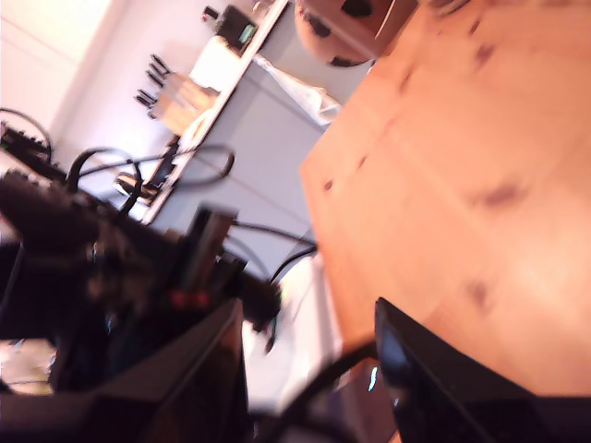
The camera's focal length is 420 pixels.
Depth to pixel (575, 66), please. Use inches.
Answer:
13.8
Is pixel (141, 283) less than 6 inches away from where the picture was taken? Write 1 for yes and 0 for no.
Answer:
0
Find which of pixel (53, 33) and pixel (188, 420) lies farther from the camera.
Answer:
pixel (53, 33)
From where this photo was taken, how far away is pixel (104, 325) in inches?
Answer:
7.8
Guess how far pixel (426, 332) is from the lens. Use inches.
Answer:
4.2
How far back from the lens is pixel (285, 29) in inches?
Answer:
100.3
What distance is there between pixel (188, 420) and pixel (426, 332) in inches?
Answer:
2.3
